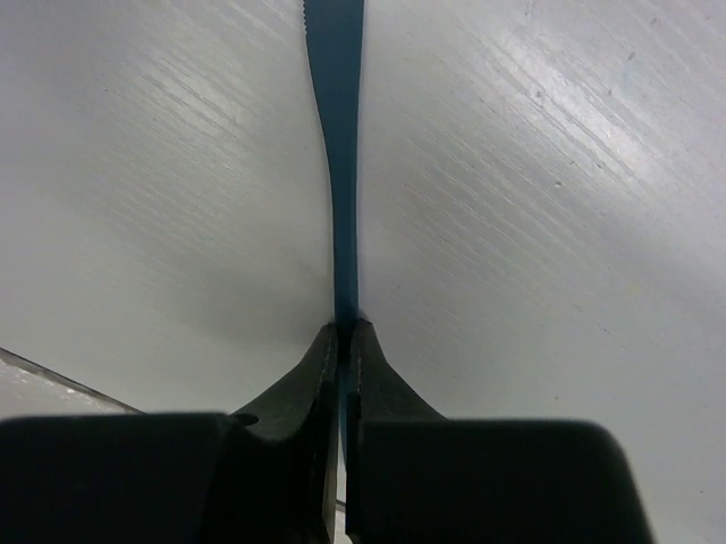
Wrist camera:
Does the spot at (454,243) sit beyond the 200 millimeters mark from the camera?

Nope.

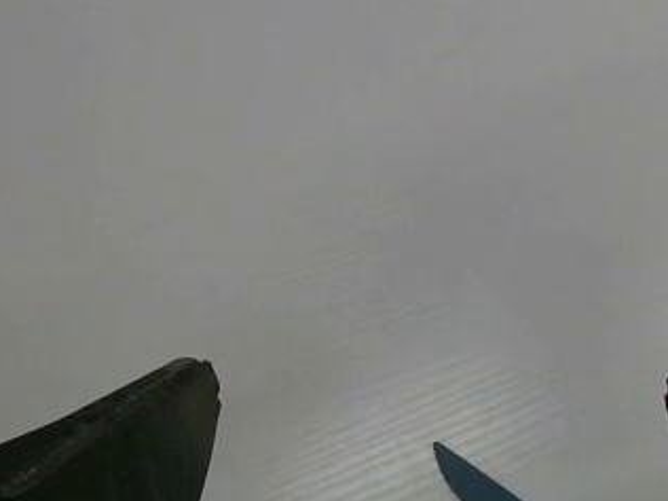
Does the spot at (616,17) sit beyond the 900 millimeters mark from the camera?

Nope.

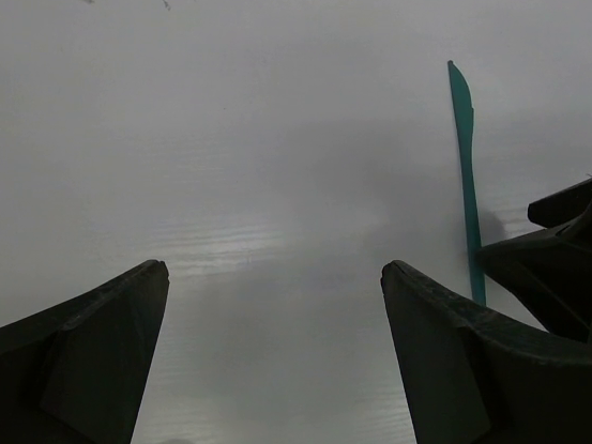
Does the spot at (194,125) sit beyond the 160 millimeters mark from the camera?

Yep.

